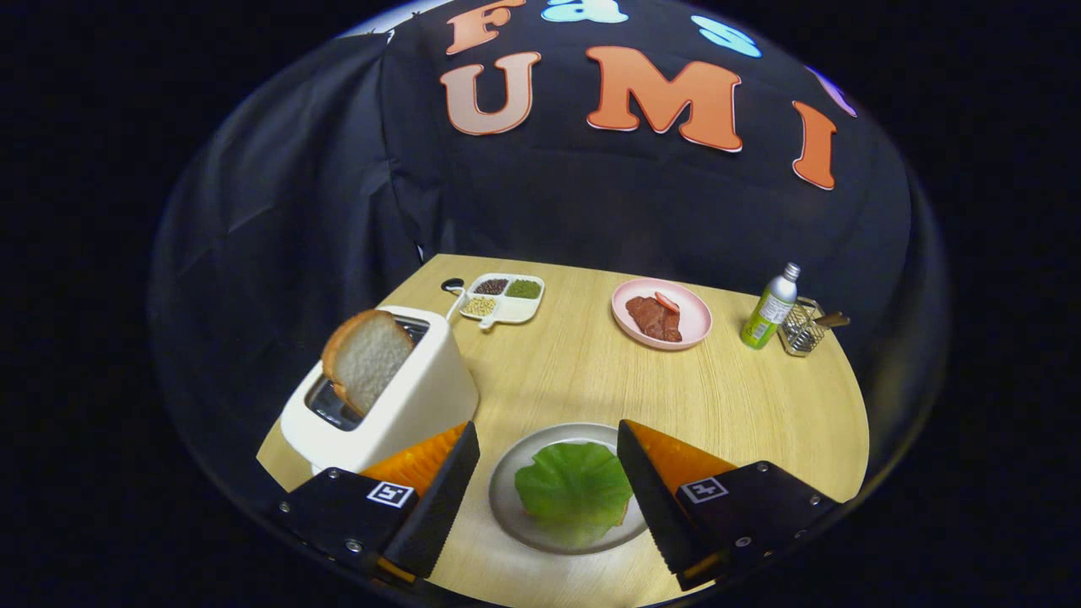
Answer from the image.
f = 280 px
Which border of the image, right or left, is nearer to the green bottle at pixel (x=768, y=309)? right
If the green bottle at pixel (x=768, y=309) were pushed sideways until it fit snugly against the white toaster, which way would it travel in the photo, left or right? left
